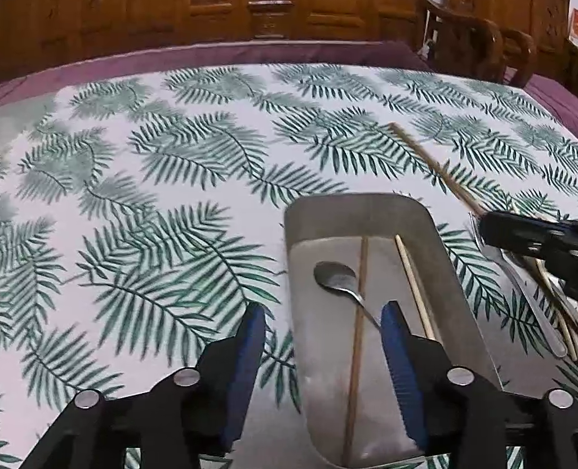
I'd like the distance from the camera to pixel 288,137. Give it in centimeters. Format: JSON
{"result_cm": 45}

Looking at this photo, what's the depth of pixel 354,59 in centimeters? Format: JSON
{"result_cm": 101}

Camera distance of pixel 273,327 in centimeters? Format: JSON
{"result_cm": 26}

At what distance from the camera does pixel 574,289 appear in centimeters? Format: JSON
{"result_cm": 10}

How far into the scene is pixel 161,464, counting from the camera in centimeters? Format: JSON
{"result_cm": 6}

